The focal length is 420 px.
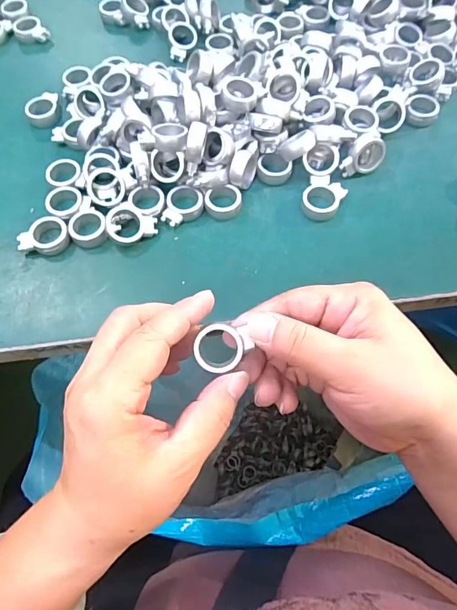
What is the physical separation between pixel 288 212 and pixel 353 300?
0.364 ft

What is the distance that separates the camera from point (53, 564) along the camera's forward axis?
18.9 centimetres

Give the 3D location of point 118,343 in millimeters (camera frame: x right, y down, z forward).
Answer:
(-52, 18, 199)

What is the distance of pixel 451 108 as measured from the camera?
340mm

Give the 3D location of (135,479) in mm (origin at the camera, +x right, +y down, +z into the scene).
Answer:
(-40, 76, 183)

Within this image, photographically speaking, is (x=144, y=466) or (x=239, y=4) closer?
(x=144, y=466)

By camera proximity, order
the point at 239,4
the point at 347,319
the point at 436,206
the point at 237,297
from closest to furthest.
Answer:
the point at 347,319 < the point at 237,297 < the point at 436,206 < the point at 239,4

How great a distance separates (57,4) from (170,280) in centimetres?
34.2

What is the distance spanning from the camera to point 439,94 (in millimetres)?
337

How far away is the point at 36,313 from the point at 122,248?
70 mm

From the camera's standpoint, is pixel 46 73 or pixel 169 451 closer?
pixel 169 451

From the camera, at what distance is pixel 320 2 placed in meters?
0.400

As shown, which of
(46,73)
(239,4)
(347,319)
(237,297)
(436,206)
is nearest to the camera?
(347,319)

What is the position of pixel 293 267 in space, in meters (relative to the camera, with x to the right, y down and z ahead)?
(0.043, -0.025, 0.281)

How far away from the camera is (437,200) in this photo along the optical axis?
11.83 inches

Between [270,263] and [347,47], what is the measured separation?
0.667ft

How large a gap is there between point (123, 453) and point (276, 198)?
0.204 metres

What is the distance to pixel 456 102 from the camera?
34.3 centimetres

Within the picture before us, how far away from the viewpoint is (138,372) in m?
0.186

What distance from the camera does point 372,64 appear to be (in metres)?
0.336

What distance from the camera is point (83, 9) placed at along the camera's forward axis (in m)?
0.413

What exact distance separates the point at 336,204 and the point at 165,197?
0.119 m

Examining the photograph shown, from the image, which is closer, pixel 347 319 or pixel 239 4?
pixel 347 319
